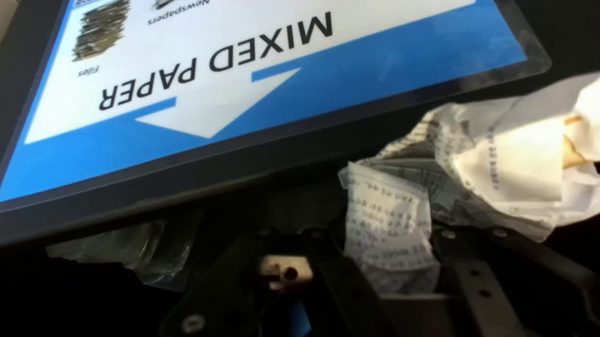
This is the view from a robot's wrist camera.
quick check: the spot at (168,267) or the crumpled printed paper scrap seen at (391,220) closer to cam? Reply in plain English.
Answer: That's the crumpled printed paper scrap seen at (391,220).
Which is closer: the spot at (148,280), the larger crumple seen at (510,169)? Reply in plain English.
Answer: The larger crumple seen at (510,169), it seems.
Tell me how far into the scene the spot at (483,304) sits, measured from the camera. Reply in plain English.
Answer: Its depth is about 3.2 in.
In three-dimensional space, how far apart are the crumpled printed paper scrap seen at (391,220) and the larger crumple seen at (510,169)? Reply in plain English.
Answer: 1.6 in or so.
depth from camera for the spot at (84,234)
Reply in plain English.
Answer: Maybe 7.4 in.
